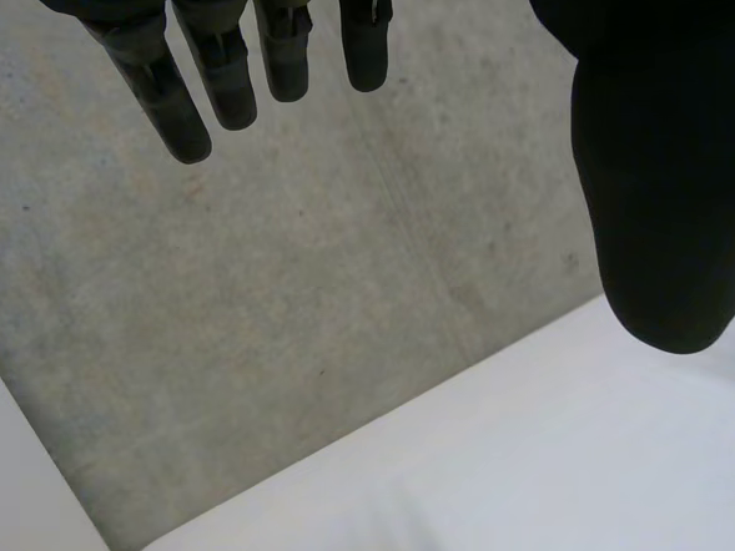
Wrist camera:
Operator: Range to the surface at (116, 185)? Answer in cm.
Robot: From the lens, the surface at (116, 185) is about 63.7 centimetres away.
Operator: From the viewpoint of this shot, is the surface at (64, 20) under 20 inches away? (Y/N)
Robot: N
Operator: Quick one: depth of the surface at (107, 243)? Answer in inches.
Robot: From the viewpoint of this photo, the surface at (107, 243) is 25.3 inches away.
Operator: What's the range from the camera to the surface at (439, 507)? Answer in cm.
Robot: The surface at (439, 507) is at a depth of 46.8 centimetres.
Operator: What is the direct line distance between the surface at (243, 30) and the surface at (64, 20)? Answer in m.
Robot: From the surface at (243, 30) to the surface at (64, 20) it is 0.214 metres.
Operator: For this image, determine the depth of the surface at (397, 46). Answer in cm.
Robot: The distance from the camera to the surface at (397, 46) is 68.6 centimetres.
